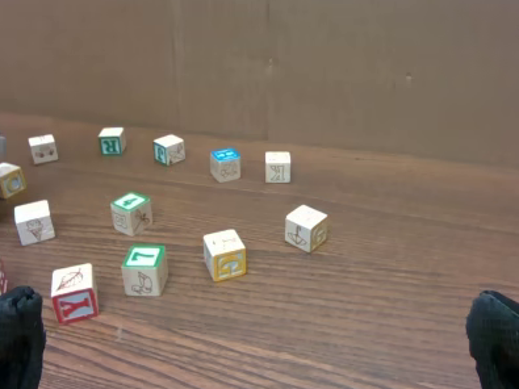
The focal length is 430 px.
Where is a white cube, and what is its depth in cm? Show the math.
Position in the image: (34, 224)
Endpoints: (29, 204), (38, 241)
Size in the image = √((38 - 29)² + (241 - 204)²) = 38 px
Real size ≈ 3.8 cm
Distance from the camera = focal length × real size / size in the image = 430 × 3.8 / 38 = 43.0 cm
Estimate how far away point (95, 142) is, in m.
0.639
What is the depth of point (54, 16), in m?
0.675
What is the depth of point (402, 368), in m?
0.290
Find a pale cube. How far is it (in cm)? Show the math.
Position in the image: (145, 263)
Endpoints: (145, 245), (145, 295)
Size in the image = 295 - 245 = 50 px
Real size ≈ 4.1 cm
Distance from the camera = focal length × real size / size in the image = 430 × 4.1 / 50 = 35.3 cm
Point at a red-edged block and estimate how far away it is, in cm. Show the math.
Position in the image: (75, 306)
Endpoints: (69, 267), (79, 320)
Size in the image = √((79 - 69)² + (320 - 267)²) = 54 px
Real size ≈ 4.1 cm
Distance from the camera = focal length × real size / size in the image = 430 × 4.1 / 54 = 32.6 cm
